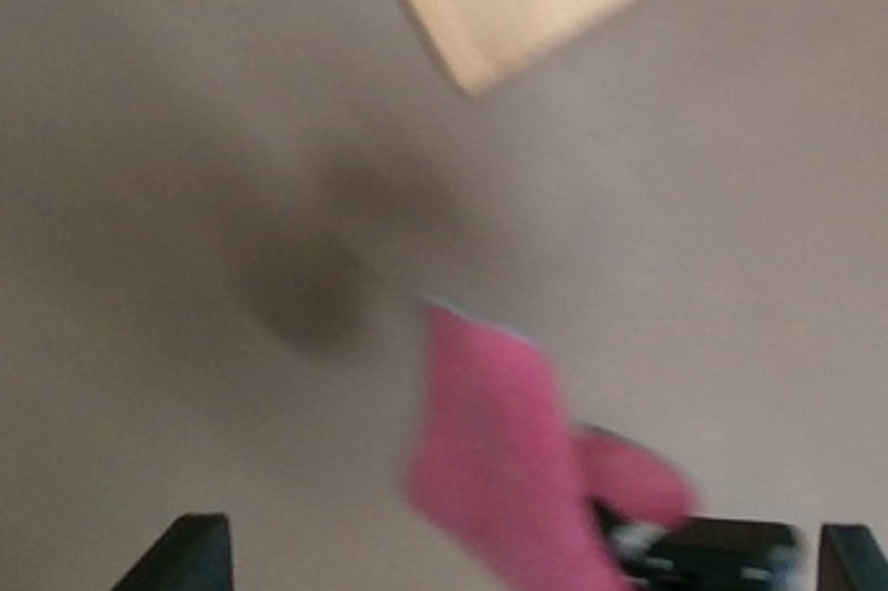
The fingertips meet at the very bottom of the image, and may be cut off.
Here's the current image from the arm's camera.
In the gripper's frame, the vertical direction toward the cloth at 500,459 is down.
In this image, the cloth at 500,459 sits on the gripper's left.
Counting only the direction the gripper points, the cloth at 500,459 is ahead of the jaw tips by 0.243 m.
